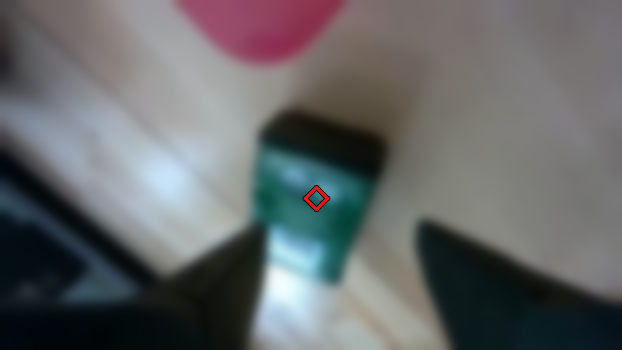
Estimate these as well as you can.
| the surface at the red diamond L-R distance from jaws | left: 0.9 centimetres |
